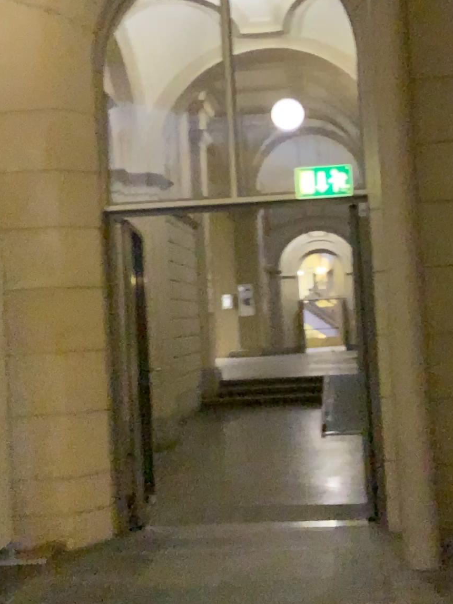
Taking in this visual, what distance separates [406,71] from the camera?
15.2 feet

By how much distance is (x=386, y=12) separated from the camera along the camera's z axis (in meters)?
4.61

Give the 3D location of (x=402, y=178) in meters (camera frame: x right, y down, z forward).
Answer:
(0.97, -0.68, 4.58)

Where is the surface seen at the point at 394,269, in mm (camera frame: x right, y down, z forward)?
(909, -178, 4526)

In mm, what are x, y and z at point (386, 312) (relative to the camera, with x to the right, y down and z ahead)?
(867, 57, 4538)

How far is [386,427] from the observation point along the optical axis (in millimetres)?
4589

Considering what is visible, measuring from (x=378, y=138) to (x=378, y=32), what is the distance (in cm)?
60

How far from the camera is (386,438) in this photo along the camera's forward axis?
4.60 meters

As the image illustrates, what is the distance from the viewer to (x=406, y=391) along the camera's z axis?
4.53 metres

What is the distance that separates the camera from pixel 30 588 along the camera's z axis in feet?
15.1

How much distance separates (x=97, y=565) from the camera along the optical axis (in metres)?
4.97

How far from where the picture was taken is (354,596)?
162 inches

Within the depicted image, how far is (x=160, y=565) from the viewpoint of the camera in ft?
15.9
